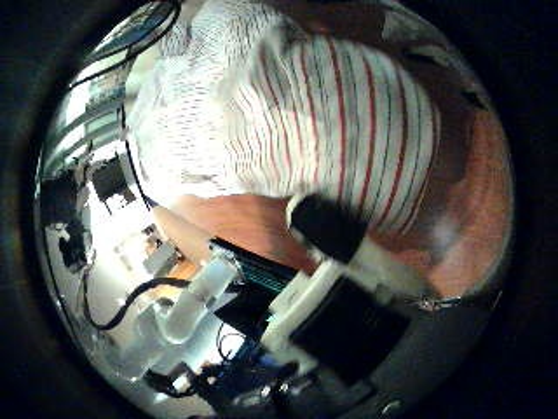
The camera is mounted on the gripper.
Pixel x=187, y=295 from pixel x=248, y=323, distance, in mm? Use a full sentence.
The segment joining pixel x=187, y=295 and pixel x=248, y=323 has a length of 217 millimeters.
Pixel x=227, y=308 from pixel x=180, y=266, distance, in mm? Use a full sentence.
The segment joining pixel x=227, y=308 and pixel x=180, y=266 has a length of 5738 millimeters.
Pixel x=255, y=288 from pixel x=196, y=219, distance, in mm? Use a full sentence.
The segment joining pixel x=255, y=288 and pixel x=196, y=219 has a length of 364 millimeters.
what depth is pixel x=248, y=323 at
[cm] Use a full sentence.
The distance between the lens and pixel x=248, y=323 is 33.8 centimeters.
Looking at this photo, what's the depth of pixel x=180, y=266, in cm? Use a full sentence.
The z-distance from the camera to pixel x=180, y=266 is 432.3 centimeters.
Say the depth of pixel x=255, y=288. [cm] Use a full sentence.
From where the picture was taken, pixel x=255, y=288 is about 45.8 centimeters away.
